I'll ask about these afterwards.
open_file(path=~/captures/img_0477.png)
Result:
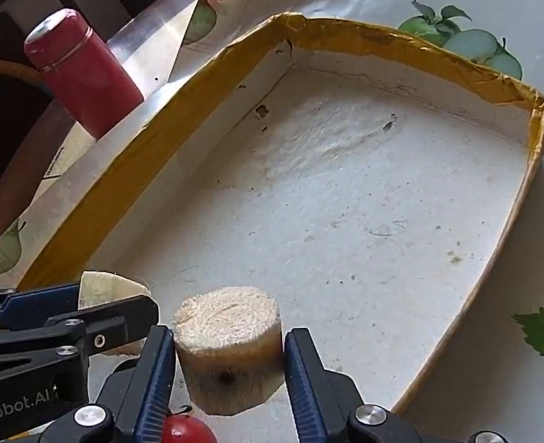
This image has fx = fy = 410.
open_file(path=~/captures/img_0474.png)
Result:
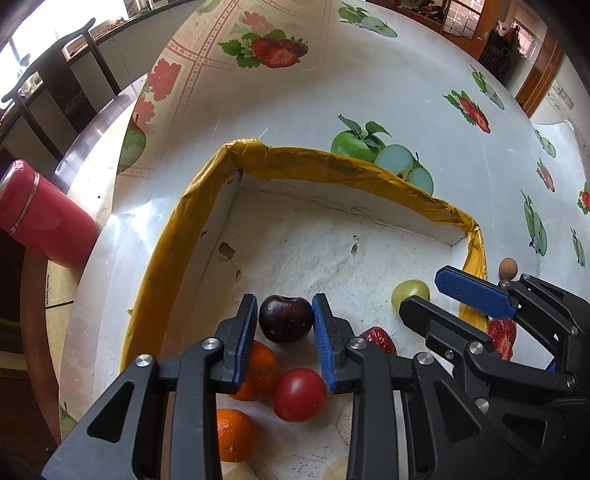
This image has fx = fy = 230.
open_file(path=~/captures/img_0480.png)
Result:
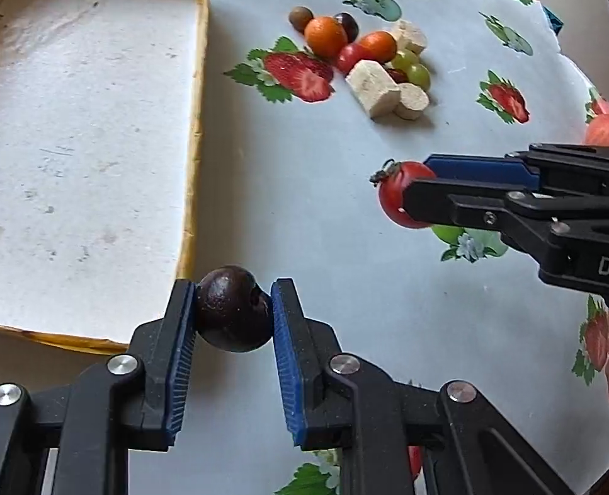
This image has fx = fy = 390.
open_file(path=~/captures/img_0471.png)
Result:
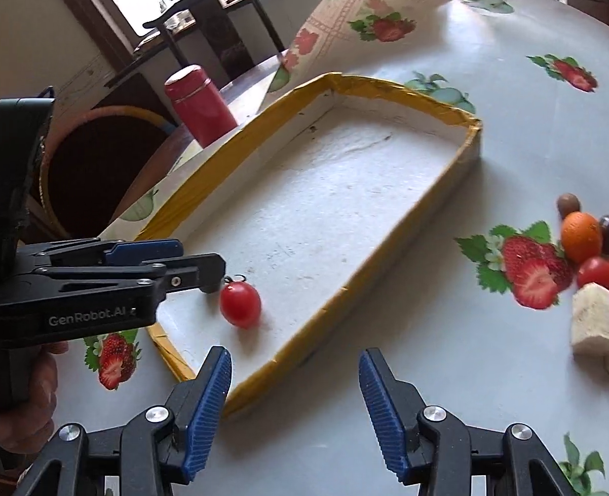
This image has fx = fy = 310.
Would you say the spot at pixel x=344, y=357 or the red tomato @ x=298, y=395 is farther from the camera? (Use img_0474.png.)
The red tomato @ x=298, y=395
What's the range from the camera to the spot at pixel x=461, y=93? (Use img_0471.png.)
About 27.0cm
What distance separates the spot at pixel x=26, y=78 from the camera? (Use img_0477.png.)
About 103.2cm
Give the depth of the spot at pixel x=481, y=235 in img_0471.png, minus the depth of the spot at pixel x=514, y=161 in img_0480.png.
3.9cm
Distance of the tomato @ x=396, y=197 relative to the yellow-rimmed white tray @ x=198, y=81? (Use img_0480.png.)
About 12.4cm
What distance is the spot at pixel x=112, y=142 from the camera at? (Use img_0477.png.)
About 31.1cm
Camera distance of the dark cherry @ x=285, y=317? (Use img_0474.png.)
About 10.8cm
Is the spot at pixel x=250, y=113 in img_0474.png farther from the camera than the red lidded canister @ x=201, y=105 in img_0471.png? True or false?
False
